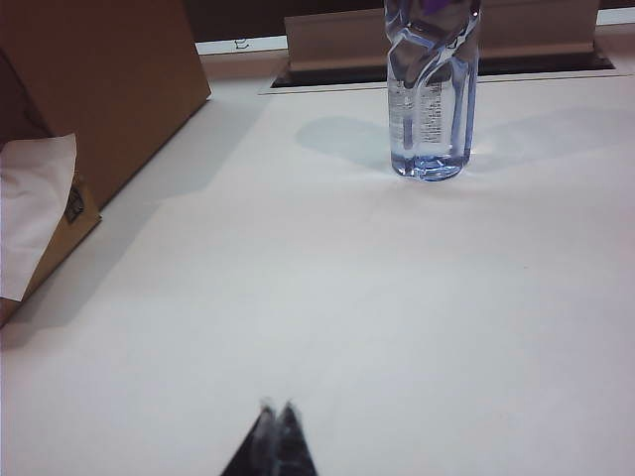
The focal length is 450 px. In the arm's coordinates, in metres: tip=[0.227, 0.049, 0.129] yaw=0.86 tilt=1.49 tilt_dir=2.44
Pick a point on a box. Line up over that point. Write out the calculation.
Box: at (100, 89)
Spot straight below the gripper: below the picture
Gap right in the picture ≈ -0.185 m
Gap up in the picture ≈ 0.313 m
Picture right, in the arm's axes = (cos(yaw), sin(yaw)) = (cos(0.86), sin(0.86)) = (0.652, 0.758)
Picture up, in the arm's axes = (-sin(yaw), cos(yaw)) = (-0.758, 0.652)
Move = gap right × picture right + gap up × picture up = -0.185 × (0.652, 0.758) + 0.313 × (-0.758, 0.652) = (-0.358, 0.064) m
New position = tip + move = (0.227, 0.049) + (-0.358, 0.064) = (-0.131, 0.113) m
Distance to move = √((-0.358)² + 0.064²) = 0.364 m
Lined up already (within 0.02 m)? 0.364 ≥ 0.02, so no
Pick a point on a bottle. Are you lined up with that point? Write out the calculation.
Bottle: at (429, 89)
Spot straight below the gripper: below the picture
Gap right in the picture ≈ 0.072 m
Gap up in the picture ≈ 0.252 m
Picture right, in the arm's axes = (cos(yaw), sin(yaw)) = (cos(0.86), sin(0.86)) = (0.652, 0.758)
Picture up, in the arm's axes = (-sin(yaw), cos(yaw)) = (-0.758, 0.652)
Move = gap right × picture right + gap up × picture up = 0.072 × (0.652, 0.758) + 0.252 × (-0.758, 0.652) = (-0.144, 0.219) m
New position = tip + move = (0.227, 0.049) + (-0.144, 0.219) = (0.083, 0.268) m
Distance to move = √((-0.144)² + 0.219²) = 0.262 m
Lined up (within 0.02 m)? 0.262 ≥ 0.02, so no
